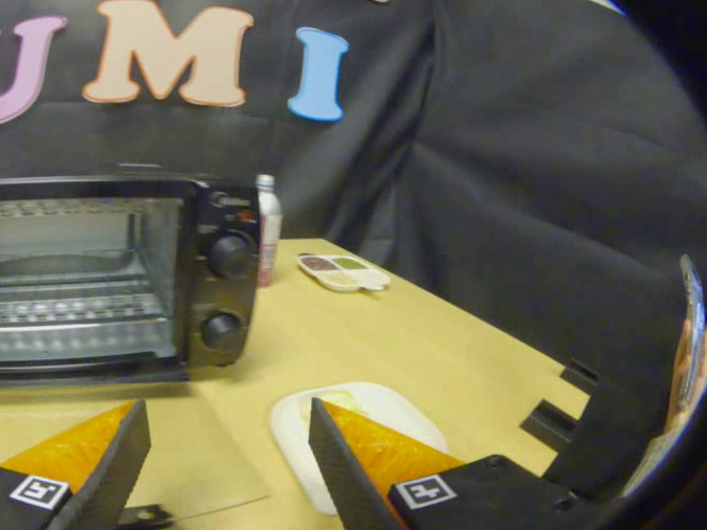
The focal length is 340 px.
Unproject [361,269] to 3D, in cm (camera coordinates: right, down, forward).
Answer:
(1.7, 1.0, 67.8)

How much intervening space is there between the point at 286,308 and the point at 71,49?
0.752 metres

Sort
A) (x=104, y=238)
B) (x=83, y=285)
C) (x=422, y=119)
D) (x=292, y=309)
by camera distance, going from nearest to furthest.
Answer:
(x=83, y=285)
(x=104, y=238)
(x=292, y=309)
(x=422, y=119)

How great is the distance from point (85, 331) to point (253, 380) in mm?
171

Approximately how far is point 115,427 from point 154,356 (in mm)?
181

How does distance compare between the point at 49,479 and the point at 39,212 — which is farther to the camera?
the point at 39,212

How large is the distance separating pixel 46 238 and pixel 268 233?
327 millimetres

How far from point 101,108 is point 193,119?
20.8 centimetres

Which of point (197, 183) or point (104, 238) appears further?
point (104, 238)

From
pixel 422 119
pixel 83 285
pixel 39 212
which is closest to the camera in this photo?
pixel 39 212

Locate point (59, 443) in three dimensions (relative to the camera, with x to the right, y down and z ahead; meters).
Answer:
(-0.090, 0.071, 0.067)

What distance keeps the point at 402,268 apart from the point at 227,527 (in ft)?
3.416

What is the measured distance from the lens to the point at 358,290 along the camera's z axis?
1.987 feet

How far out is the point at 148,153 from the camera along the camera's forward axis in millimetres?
594

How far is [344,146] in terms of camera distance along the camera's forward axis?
880 mm

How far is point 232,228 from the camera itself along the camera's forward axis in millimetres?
246

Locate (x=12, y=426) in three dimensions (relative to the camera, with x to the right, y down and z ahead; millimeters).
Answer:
(-247, 151, 133)

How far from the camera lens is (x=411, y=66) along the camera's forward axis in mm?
885

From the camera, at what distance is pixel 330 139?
0.855 metres

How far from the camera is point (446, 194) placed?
3.272ft

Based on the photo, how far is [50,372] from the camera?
0.180m

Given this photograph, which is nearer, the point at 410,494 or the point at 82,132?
the point at 410,494

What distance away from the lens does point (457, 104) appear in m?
0.900
